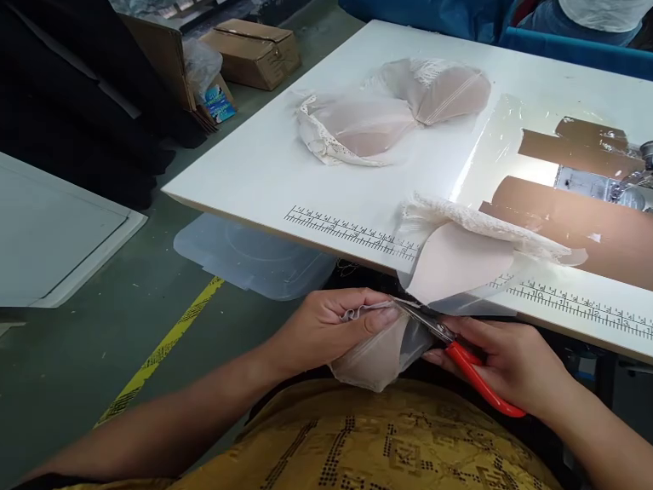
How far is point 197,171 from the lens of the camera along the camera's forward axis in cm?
31.9

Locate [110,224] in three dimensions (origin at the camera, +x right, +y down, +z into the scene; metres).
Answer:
(-0.781, -0.106, 1.167)

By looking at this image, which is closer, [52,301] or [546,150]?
[546,150]

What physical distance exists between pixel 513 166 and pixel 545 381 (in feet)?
0.92

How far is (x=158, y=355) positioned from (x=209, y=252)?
58.0 cm

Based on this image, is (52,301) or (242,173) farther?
(52,301)

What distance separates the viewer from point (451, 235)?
235 millimetres

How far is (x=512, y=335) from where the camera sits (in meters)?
0.19

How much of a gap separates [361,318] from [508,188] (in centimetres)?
24.1

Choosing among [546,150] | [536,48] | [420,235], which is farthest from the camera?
[536,48]

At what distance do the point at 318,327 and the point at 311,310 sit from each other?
0.054 feet

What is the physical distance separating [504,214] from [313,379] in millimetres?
331

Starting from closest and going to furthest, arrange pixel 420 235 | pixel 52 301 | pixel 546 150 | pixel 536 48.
pixel 420 235 → pixel 546 150 → pixel 536 48 → pixel 52 301

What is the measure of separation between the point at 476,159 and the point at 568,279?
0.651ft

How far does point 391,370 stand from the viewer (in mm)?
222

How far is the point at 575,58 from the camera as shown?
380 millimetres

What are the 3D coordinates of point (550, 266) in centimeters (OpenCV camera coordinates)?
(21.2, 2.8, 22.3)

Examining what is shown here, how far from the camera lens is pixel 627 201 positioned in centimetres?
23.8

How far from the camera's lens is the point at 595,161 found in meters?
0.26

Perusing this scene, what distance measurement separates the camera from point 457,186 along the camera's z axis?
0.27 metres

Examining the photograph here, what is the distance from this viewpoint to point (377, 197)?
28.0 centimetres

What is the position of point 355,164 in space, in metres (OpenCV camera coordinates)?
(0.033, -0.120, 0.295)

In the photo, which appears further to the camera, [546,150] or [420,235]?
[546,150]
